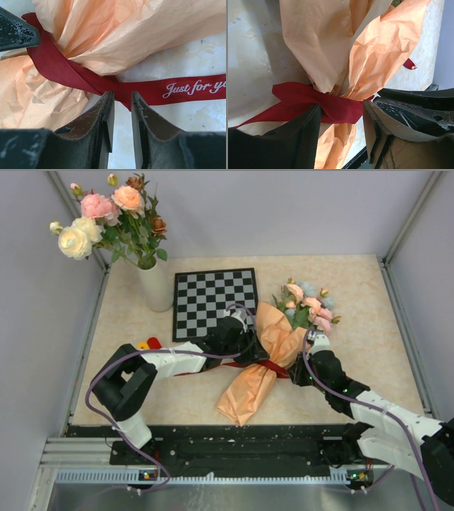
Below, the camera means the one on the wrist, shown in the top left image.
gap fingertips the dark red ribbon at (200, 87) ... 7.7 centimetres
